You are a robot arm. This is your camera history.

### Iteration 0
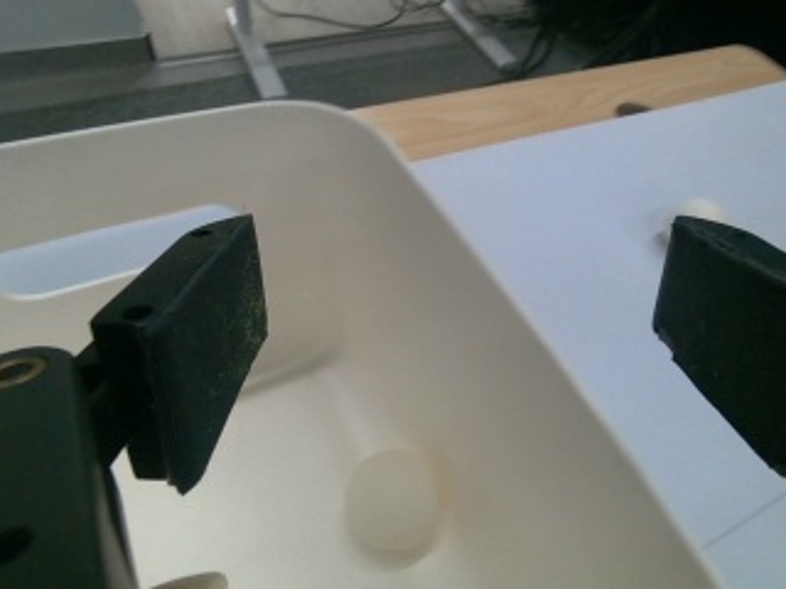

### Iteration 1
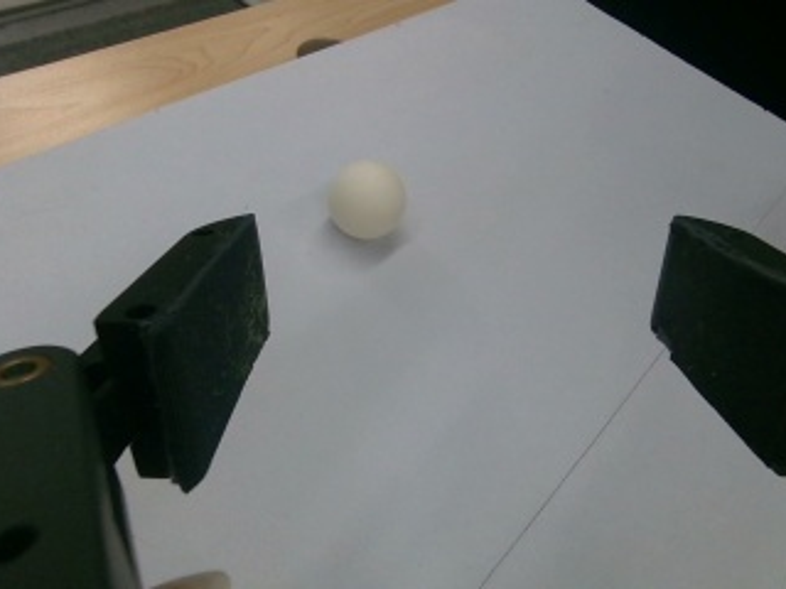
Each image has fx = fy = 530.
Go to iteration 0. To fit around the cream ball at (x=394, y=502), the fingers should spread 0.044 m.
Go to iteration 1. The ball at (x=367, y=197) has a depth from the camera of 0.259 m.
